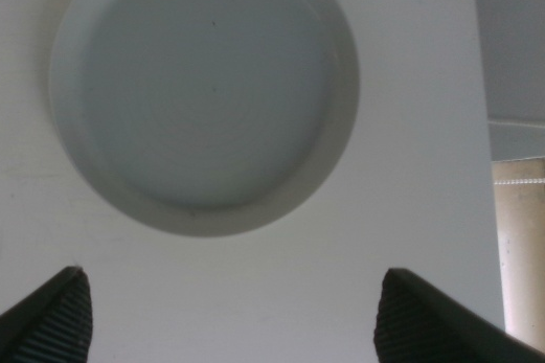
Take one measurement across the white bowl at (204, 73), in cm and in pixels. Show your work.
Actual span ≈ 18.4 cm
Opposite edges: (53, 110), (355, 110)
Apparent span = 355 - 53 = 302 px
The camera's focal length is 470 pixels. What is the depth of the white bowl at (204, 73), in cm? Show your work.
Depth = focal length * actual span / apparent span = 470 * 18.4 / 302 = 28.6 cm
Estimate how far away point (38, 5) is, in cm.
30.7
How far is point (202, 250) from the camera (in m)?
0.304
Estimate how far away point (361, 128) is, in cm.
29.7
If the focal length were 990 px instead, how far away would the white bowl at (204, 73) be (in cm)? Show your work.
Depth = focal length * actual span / apparent span = 990 * 18.4 / 302 = 60.3 cm
